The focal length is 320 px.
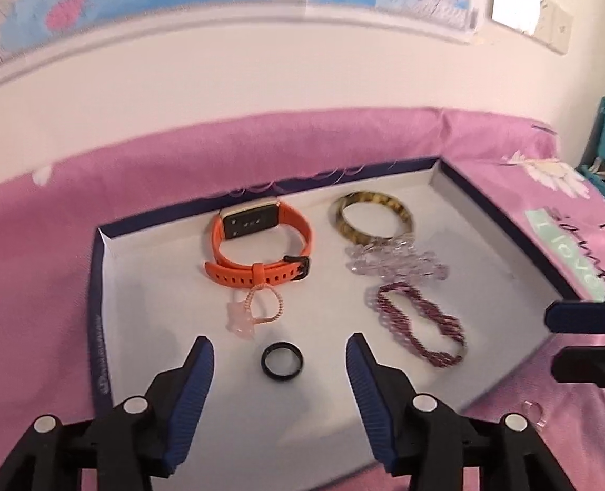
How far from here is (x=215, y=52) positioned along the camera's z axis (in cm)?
23.4

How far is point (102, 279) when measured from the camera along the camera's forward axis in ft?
0.56

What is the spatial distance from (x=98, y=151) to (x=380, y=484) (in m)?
0.32

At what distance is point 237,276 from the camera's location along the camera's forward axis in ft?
0.61

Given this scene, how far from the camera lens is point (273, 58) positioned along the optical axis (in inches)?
10.14

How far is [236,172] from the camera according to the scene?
29.0 centimetres

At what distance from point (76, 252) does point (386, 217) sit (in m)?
0.25

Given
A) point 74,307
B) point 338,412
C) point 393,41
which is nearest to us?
point 338,412

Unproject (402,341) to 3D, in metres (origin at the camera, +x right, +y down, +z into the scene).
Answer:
(0.059, 0.055, 0.176)

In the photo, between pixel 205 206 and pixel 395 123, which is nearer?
pixel 205 206

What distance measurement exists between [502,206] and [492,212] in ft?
0.19

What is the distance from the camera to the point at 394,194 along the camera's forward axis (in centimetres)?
27.8

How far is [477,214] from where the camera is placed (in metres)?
0.26

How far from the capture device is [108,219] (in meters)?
0.26

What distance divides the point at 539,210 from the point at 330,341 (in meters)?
0.29

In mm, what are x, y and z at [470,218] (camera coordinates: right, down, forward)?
(152, -26, 262)

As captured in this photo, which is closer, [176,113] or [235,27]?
[235,27]

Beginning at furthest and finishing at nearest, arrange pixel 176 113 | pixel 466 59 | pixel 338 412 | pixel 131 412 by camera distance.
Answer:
pixel 466 59 > pixel 176 113 > pixel 338 412 > pixel 131 412

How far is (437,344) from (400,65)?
289mm

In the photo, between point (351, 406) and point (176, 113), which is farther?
point (176, 113)

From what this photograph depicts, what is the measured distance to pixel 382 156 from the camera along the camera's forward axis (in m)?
0.34

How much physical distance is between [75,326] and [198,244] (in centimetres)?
10.3

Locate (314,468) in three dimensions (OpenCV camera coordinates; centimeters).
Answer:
(0.7, 10.3, 12.4)
